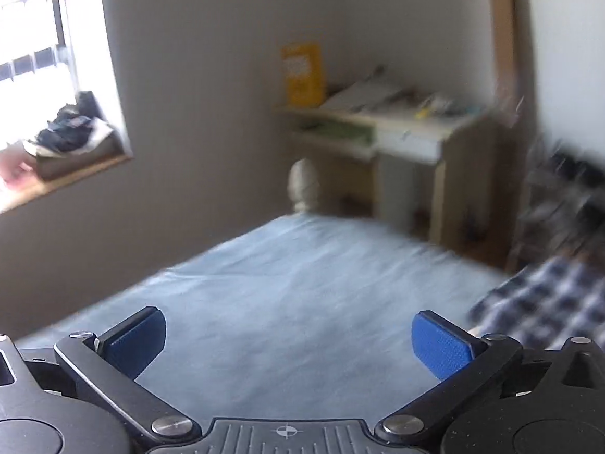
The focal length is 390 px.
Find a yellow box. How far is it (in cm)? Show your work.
Pixel: (300, 74)
Opposite edges: (283, 77), (324, 74)
Apparent span = sqrt((324 - 283)**2 + (77 - 74)**2) = 41 px
Real span ~ 18.0 cm
Distance = focal length * real span / apparent span = 390 * 18.0 / 41 = 171.2 cm
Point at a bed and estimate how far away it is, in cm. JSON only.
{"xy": [286, 295], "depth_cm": 83.9}
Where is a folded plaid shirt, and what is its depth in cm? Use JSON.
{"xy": [547, 301], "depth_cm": 53.3}
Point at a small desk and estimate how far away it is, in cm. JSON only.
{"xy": [417, 139], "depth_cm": 133.7}
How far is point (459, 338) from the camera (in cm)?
10.4
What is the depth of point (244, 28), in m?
1.570
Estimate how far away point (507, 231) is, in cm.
157.0
